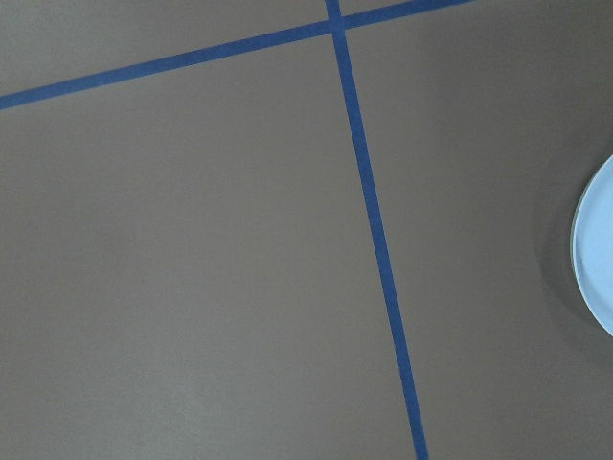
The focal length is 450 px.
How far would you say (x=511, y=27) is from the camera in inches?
13.04

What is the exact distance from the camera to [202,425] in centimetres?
37.3

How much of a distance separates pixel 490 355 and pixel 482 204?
0.121 metres

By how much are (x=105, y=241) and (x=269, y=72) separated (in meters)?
0.186

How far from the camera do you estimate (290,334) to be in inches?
14.09

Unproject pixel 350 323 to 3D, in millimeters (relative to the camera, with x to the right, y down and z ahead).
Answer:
(34, 72, 355)

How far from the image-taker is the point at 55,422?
377 millimetres

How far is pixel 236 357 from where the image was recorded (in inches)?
14.24

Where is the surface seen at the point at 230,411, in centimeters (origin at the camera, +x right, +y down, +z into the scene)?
(-6.4, 14.9, 37.1)

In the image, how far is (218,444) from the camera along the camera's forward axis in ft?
1.232

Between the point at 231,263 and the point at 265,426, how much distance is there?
0.142m

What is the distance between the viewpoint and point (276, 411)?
0.370m

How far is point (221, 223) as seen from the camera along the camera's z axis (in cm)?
35.1

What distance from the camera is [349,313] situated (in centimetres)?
35.5

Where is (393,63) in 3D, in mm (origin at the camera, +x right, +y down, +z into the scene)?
(65, -127, 335)

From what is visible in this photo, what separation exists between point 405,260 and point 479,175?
0.085 m

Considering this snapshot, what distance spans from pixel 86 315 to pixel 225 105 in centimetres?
20.3

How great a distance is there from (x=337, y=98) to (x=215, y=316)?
197 millimetres
